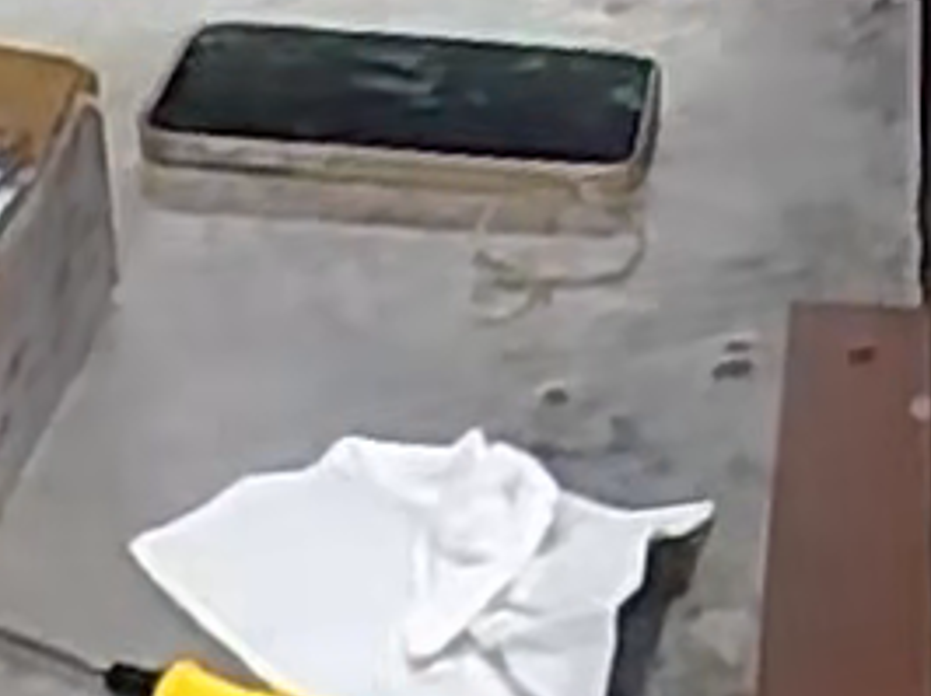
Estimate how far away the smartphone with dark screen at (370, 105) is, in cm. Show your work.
Edges: (153, 95), (656, 128)
True span ≈ 15.2 cm
Apparent span = √((656 - 153)² + (128 - 95)²) = 504 px
Focal length ≈ 2560 px
Distance = focal length · true span / apparent span = 2560 · 15.2 / 504 = 77.2 cm
